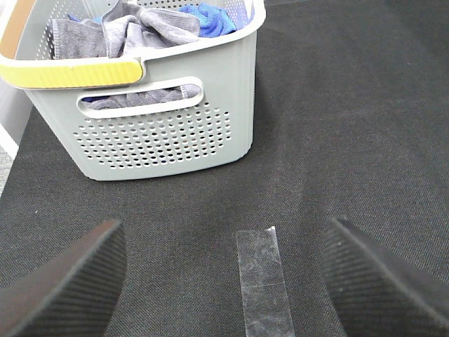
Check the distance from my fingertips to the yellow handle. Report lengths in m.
0.24 meters
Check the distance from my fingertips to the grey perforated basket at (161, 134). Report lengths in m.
0.27 meters
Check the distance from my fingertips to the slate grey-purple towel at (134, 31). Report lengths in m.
0.42 meters
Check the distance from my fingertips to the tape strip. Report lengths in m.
0.25 meters
